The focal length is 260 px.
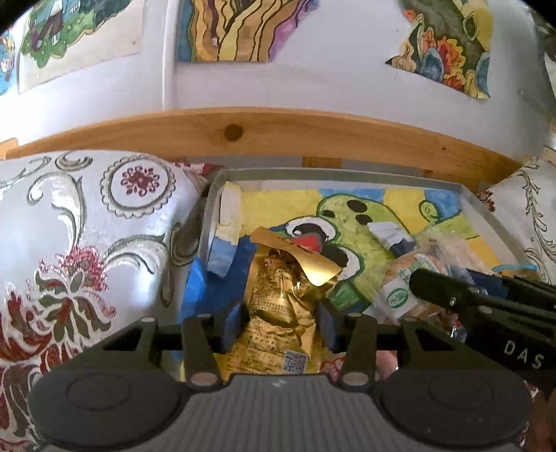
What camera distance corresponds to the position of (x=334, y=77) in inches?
11.67

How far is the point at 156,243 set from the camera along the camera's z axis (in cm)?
17.5

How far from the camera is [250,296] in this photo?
0.149m

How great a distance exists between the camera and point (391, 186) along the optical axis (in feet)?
1.032

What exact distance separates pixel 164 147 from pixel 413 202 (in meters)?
0.314

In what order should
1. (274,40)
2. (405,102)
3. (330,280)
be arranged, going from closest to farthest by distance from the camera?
(330,280) < (274,40) < (405,102)

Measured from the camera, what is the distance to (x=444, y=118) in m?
0.336

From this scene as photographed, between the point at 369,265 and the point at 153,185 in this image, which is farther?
the point at 369,265

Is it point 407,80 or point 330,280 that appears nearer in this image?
point 330,280

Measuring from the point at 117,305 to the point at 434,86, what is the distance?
0.486 metres

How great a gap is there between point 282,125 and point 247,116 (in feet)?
0.129

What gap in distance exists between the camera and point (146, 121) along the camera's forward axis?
0.773 ft

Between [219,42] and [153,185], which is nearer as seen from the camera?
[153,185]

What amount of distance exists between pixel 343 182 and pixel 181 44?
28.1 cm

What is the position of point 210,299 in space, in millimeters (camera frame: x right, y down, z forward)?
(-48, 39, 168)

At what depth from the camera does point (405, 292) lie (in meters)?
0.158

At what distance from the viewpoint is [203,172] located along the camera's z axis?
0.882 ft

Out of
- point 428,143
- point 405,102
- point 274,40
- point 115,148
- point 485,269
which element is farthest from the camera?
point 405,102

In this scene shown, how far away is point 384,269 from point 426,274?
0.088 m

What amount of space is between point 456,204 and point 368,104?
0.643 feet

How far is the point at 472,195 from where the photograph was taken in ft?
0.969

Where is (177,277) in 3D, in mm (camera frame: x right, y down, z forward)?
(-79, 27, 186)

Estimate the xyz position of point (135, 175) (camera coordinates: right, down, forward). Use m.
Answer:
(-0.125, -0.057, 0.192)
